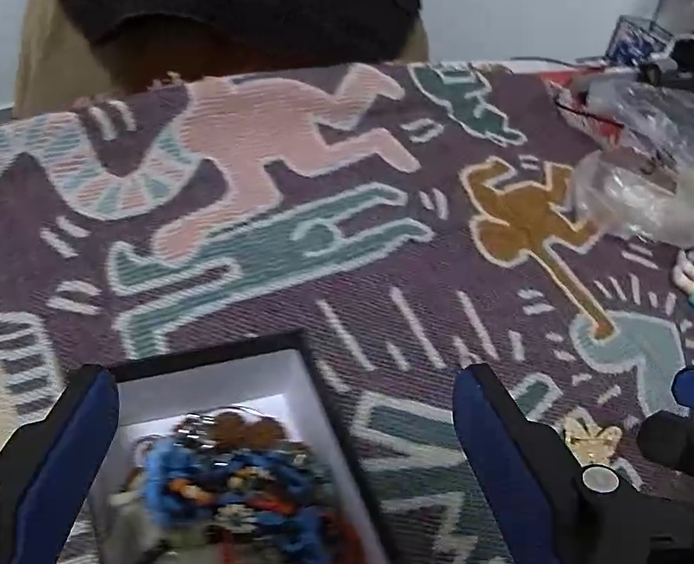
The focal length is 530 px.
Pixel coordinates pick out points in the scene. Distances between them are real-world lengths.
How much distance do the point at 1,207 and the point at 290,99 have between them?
0.246 meters

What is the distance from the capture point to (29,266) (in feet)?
0.943

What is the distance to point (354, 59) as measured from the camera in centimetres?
59.4

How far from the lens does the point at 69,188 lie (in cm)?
33.6

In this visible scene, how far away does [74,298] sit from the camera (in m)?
0.281

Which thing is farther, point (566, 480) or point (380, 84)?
point (380, 84)

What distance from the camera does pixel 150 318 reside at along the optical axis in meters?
0.286

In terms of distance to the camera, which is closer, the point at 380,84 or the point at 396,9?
the point at 380,84

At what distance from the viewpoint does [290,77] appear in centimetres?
42.3

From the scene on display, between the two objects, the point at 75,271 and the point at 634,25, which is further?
the point at 634,25

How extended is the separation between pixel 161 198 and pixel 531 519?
0.329 metres

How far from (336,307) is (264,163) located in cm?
14.3

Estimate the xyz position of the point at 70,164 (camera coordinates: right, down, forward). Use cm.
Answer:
(-20.1, -8.4, 34.3)

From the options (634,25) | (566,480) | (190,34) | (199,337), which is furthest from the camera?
(634,25)

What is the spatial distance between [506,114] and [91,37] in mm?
441

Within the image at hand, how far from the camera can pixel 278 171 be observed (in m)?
0.395

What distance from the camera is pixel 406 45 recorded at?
0.628m

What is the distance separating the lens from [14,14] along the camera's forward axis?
46.54 inches

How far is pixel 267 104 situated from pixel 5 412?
0.997 feet

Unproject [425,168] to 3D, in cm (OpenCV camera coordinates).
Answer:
(6.7, -9.3, 43.5)

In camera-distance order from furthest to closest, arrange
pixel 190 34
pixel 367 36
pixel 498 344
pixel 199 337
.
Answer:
1. pixel 367 36
2. pixel 190 34
3. pixel 498 344
4. pixel 199 337

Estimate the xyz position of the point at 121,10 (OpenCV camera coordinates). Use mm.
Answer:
(-221, -269, 444)

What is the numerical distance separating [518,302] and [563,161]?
21.7 centimetres
